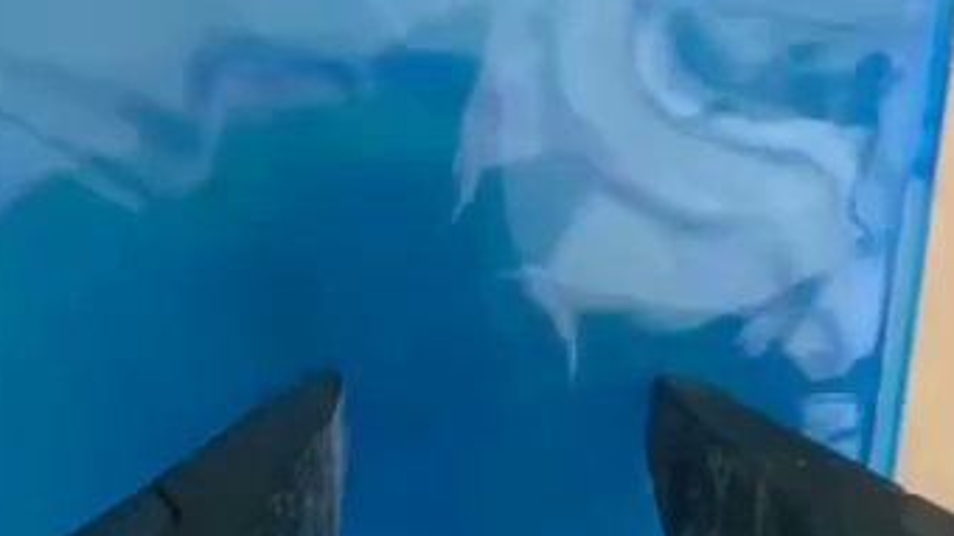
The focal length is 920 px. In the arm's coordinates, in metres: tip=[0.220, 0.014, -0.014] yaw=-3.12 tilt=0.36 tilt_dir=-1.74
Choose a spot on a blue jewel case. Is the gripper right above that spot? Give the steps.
Blue jewel case: pixel (352, 197)
Going straight down, the gripper lands at: (495, 437)
Error right in the image ≈ -0.017 m
Error up in the image ≈ 0.027 m
Image right, in the arm's axes = (cos(yaw), sin(yaw)) = (cos(-3.12), sin(-3.12)) = (-1.000, -0.022)
Image up, in the arm's axes = (-sin(yaw), cos(yaw)) = (0.022, -1.000)
Move = error right × image right + error up × image up = -0.017 × (-1.000, -0.022) + 0.027 × (0.022, -1.000) = (0.018, -0.027) m
Goal = tip + move = (0.220, 0.014) + (0.018, -0.027) = (0.238, -0.013) m
Distance to move = √(0.018² + (-0.027)²) = 0.032 m
Lined up (within 0.02 m)? 0.032 ≥ 0.02, so no
